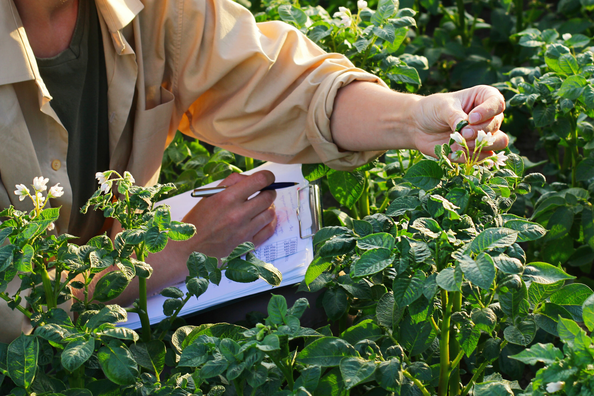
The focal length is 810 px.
What's the real length of the pen, longest dimension? A rough figure will do.
about 146 mm
How big is the paper sheet at pixel (269, 251) along its longest side? A rough figure will do.
about 266 mm
what is distance between the paper sheet at pixel (269, 251) and the pen at pixel (222, 187)
A rough figure will do.
about 125 mm
How far back from the lens is the shirt pocket at pixel (150, 140)? A rough figure will do.
about 1097 mm
